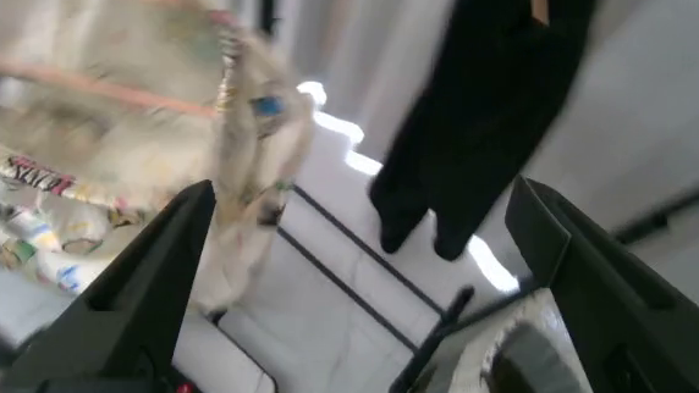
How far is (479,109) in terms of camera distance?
0.510m

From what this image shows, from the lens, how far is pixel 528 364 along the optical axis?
93.0 cm

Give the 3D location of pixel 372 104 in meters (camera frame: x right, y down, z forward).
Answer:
(0.067, -0.277, 1.195)

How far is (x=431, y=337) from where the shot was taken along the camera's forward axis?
1.091m

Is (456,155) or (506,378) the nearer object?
(456,155)

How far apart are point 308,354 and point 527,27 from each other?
889 mm

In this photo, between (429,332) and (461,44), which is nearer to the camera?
(461,44)

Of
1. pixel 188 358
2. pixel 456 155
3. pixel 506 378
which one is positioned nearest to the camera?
pixel 456 155

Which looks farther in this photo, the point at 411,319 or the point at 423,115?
the point at 411,319

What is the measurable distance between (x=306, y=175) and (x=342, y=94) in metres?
0.286

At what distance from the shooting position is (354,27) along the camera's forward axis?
1100 mm

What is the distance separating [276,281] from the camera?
109.8 cm

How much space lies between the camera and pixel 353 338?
106.8cm

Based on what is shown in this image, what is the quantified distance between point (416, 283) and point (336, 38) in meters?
0.764

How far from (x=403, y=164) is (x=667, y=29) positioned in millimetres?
510

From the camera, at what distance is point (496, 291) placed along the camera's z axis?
4.011ft

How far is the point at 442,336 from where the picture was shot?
1051mm

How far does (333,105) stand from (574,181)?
0.758 m

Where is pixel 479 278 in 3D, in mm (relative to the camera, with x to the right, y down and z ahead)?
(399, 254, 1234)

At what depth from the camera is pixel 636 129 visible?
0.823 m

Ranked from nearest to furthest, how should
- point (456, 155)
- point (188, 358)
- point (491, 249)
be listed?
point (456, 155) < point (188, 358) < point (491, 249)

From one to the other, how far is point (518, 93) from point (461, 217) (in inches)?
6.41

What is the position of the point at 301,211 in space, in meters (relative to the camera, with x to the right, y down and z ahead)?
(-0.149, 0.047, 1.220)
